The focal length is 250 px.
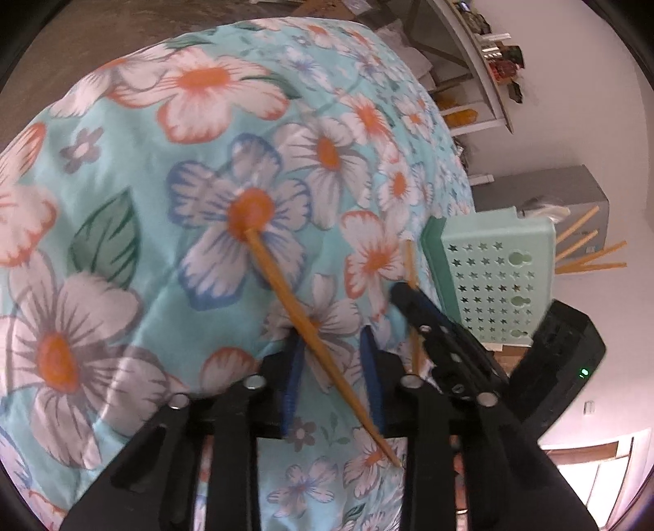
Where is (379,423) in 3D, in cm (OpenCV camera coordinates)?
(1.7, 4.9, 7.2)

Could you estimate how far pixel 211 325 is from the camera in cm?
7.9

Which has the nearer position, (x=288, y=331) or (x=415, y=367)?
(x=288, y=331)

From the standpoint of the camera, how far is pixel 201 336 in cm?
7.6

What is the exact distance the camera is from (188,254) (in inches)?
2.86

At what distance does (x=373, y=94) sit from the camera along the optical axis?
0.178m

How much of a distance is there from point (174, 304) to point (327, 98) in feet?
0.475

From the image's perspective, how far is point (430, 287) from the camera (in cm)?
25.4

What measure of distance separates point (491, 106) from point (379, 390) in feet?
3.984

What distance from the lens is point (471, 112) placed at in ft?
4.799

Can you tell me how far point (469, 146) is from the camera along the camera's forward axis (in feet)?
5.881

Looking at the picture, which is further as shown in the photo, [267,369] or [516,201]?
[516,201]

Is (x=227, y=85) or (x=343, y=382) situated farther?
(x=343, y=382)

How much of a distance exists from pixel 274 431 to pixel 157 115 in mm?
116

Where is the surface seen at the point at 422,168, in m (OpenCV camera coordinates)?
(0.097, -0.109, 0.226)

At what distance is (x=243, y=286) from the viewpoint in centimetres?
8.8

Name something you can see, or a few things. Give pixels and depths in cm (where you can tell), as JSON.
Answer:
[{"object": "wooden chopstick", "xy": [302, 319], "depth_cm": 10.4}, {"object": "grey cabinet", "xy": [539, 188]}, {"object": "floral cloth", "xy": [163, 204], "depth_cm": 6.6}]

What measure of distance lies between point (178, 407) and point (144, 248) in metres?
0.052
